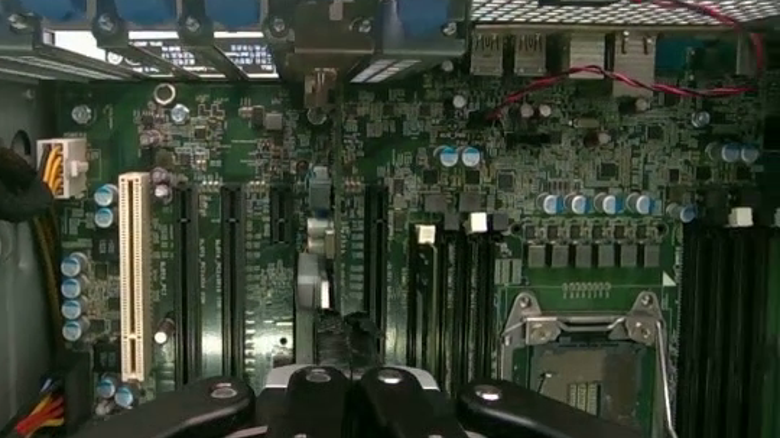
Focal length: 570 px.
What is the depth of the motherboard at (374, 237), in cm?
25.1
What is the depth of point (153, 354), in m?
0.245
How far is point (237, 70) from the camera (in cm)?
20.5
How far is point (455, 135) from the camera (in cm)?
24.7
